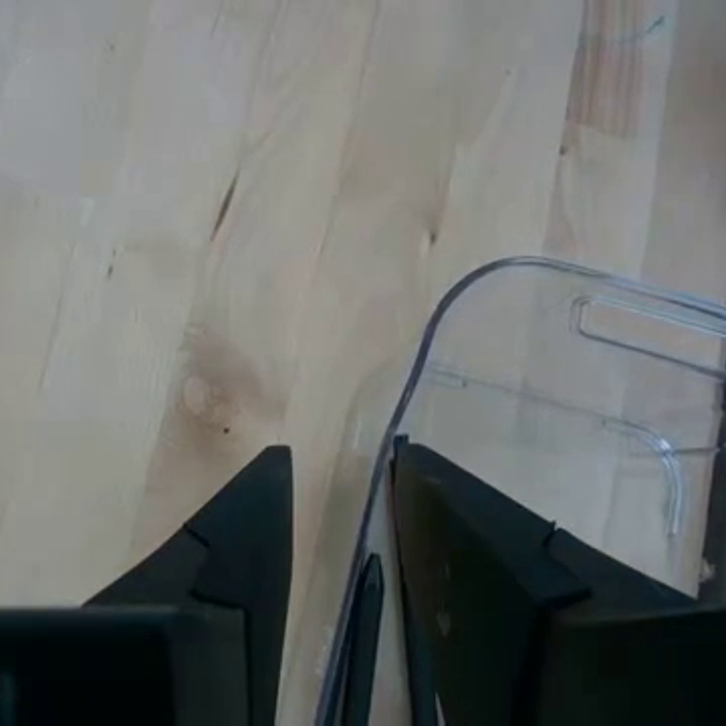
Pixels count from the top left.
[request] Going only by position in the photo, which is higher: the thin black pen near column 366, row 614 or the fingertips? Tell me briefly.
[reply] The fingertips are higher in the photo.
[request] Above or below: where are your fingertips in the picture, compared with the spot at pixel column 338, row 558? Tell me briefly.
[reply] In the picture, the fingertips are above the spot at pixel column 338, row 558.
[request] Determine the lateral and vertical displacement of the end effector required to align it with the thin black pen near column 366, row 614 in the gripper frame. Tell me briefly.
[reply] Approximately 2.2 cm right and 11.8 cm down.
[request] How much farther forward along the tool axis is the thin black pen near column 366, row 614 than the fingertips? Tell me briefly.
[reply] 10.6 cm from the fingertips.
